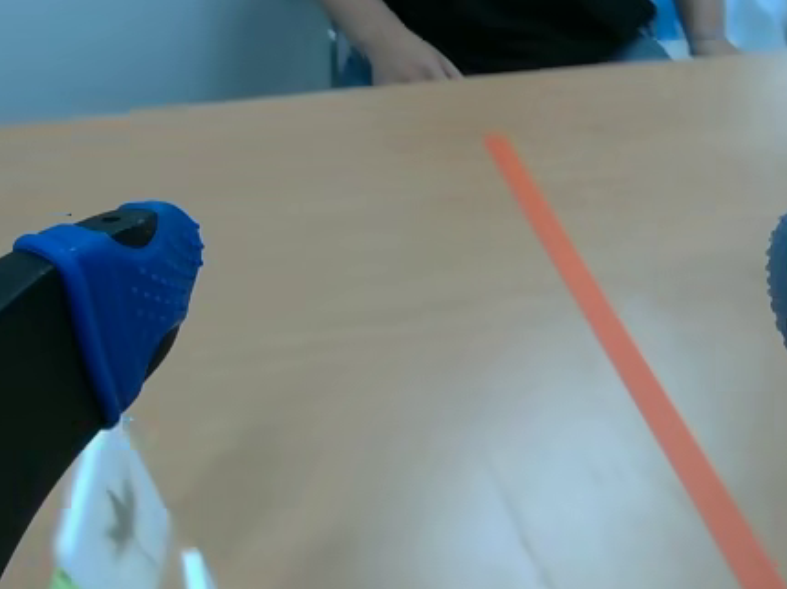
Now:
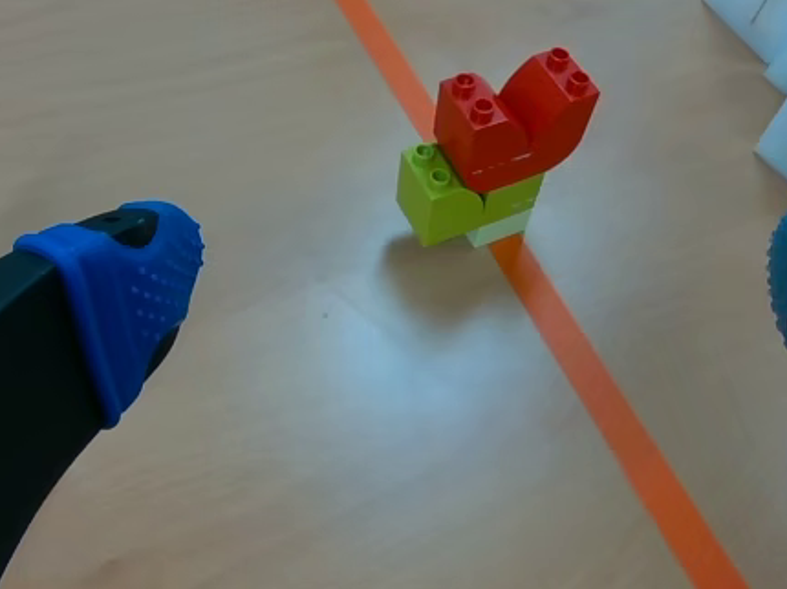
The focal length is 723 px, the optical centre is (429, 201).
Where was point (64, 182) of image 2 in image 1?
[282, 427]
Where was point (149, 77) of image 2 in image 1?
[365, 320]
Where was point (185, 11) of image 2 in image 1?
[400, 253]
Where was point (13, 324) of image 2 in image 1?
on the gripper
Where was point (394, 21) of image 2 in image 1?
[603, 276]
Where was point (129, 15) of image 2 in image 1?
[348, 254]
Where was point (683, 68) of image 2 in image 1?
out of view
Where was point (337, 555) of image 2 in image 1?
out of view
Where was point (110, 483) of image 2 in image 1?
out of view
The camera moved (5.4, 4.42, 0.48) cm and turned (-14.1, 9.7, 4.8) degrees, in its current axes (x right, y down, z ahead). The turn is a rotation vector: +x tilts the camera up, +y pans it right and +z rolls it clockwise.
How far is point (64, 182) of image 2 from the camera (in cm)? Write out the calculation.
In image 1: (282, 427)
Lens distortion: small
Corrected for the turn = (282, 427) rotated by (14.1, -9.7, -4.8) degrees = (171, 264)
Disparity in x = 171 - 64 = 107 px
Pixels from centre = 171 - 429 = -258 px
Depth = (focal length * move right - pixels from centre * move ahead) / disparity = (723 * 5.4 - (-258) * 0.48) / 107 = (3904.2 - (-123.84)) / 107 = 4028.04 / 107 = 37.6 cm
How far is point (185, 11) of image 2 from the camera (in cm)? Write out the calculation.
In image 1: (400, 253)
Lens distortion: small
Corrected for the turn = (400, 253) rotated by (14.1, -9.7, -4.8) degrees = (271, 80)
Disparity in x = 271 - 185 = 86 px
Pixels from centre = 271 - 429 = -158 px
Depth = (focal length * move right - pixels from centre * move ahead) / disparity = (723 * 5.4 - (-158) * 0.48) / 86 = (3904.2 - (-75.84)) / 86 = 3980.04 / 86 = 46.3 cm
